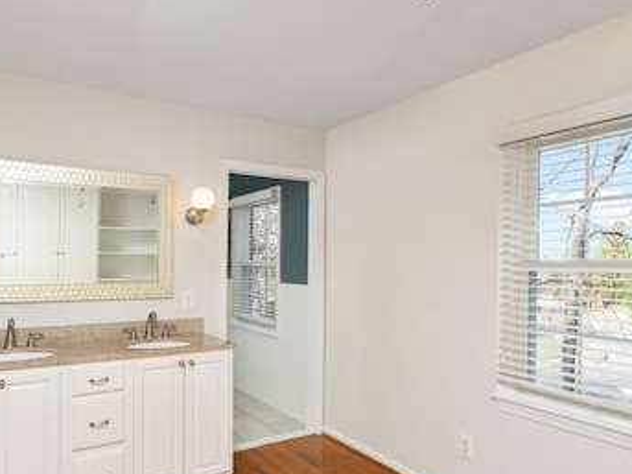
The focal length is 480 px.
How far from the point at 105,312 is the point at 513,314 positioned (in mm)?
2372

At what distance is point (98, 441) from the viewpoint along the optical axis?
2351mm

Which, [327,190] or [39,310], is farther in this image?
[327,190]

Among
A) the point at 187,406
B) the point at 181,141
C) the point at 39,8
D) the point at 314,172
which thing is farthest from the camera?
the point at 314,172

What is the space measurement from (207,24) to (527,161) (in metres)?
1.72

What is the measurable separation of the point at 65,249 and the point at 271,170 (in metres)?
1.56

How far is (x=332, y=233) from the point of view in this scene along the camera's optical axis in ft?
12.6

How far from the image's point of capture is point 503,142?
2.62 metres

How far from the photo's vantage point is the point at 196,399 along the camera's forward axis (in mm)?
2694

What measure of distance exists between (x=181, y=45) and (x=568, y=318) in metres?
2.30

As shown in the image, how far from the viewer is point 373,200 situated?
11.4 ft

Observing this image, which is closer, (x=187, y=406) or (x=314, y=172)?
(x=187, y=406)

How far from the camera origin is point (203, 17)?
2.16 metres

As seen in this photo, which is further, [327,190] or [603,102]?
[327,190]

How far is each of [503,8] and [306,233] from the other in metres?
2.26

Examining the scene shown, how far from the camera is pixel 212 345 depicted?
2819mm

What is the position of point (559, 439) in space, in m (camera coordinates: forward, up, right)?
(2.31, -0.97, 1.13)

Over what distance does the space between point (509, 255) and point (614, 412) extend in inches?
33.4

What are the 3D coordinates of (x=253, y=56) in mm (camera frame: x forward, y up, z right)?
(2556, 929, -341)

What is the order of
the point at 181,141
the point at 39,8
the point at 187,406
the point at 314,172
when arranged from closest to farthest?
the point at 39,8 → the point at 187,406 → the point at 181,141 → the point at 314,172

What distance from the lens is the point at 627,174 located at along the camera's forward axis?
7.25 feet

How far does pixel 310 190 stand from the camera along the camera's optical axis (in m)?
3.95

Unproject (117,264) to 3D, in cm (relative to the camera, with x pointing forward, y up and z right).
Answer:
(298, -18, -128)
